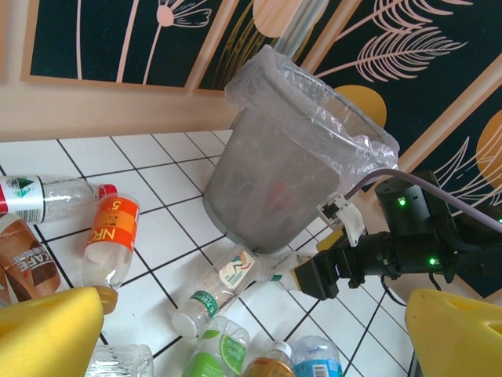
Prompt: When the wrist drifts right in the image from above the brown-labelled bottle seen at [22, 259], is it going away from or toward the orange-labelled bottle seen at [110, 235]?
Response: toward

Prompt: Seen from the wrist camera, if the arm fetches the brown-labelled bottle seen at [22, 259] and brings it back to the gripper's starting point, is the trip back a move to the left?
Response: no

